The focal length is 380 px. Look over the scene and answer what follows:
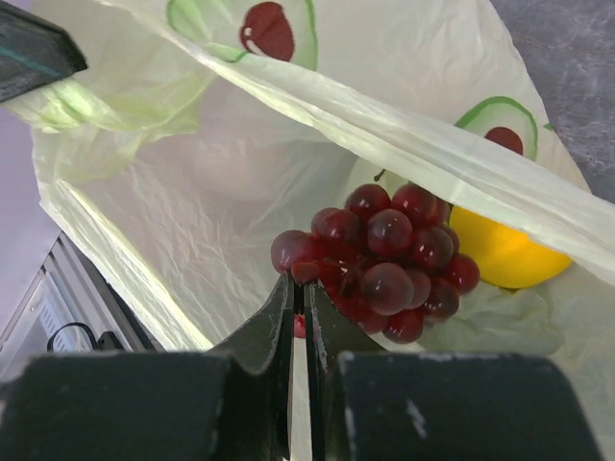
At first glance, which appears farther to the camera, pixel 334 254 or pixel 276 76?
pixel 334 254

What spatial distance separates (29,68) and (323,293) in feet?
0.405

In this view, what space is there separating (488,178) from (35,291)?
0.730 metres

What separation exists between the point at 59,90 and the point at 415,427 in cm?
15.9

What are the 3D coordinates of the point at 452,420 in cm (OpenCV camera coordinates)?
(1.2, 1.5, 3.0)

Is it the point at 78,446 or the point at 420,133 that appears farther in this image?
the point at 420,133

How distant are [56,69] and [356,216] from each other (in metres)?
0.130

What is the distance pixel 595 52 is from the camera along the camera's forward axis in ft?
0.944

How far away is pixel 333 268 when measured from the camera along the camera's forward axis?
16.4 centimetres

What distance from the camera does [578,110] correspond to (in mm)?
287

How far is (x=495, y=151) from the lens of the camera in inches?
4.97

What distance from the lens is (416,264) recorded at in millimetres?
172

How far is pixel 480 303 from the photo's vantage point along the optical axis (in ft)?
0.835

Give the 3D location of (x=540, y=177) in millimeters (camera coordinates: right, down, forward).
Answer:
(79, -18, 126)

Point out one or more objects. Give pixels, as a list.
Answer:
- smooth yellow fruit [504, 254]

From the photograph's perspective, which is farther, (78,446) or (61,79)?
(61,79)

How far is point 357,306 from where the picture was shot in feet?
0.519

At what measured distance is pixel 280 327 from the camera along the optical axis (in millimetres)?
93
